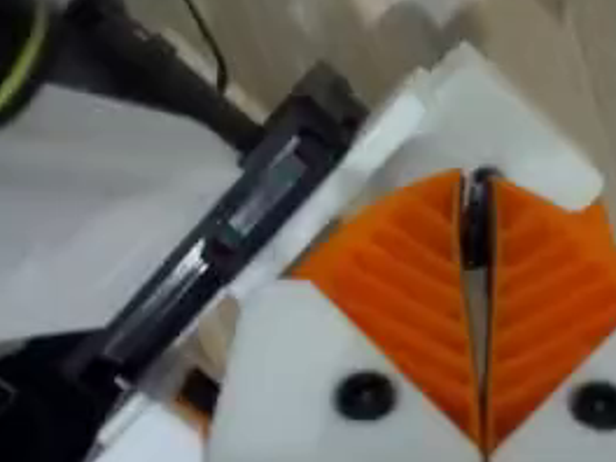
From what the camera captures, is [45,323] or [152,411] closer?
[45,323]

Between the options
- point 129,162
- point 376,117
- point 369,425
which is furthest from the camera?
point 376,117

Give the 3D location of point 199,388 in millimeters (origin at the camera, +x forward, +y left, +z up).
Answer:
(271, 31, -47)

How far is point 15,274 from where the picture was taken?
0.182m

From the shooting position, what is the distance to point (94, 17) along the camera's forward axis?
0.743 ft

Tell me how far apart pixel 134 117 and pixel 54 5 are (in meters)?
0.063

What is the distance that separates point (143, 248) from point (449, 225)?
0.074 m

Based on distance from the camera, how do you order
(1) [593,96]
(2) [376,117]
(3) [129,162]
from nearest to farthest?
(3) [129,162]
(2) [376,117]
(1) [593,96]

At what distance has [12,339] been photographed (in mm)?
199

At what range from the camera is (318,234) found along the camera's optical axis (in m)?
0.219

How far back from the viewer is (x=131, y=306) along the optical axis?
0.228 m

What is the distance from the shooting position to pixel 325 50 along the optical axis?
396 mm

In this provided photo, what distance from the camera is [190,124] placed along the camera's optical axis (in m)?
0.212

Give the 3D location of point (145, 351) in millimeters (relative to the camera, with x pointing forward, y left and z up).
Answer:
(238, 41, -31)

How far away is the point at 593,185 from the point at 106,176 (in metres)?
0.121

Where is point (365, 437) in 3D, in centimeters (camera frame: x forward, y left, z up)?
(13.6, -0.9, -3.2)

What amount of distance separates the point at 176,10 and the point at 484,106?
0.229 m

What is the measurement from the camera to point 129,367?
0.240 metres

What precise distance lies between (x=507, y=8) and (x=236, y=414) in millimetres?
278

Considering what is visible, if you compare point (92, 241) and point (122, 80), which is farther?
point (122, 80)

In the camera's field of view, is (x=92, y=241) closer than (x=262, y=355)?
No

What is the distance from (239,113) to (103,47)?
3.9 centimetres

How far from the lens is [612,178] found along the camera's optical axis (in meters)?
0.386
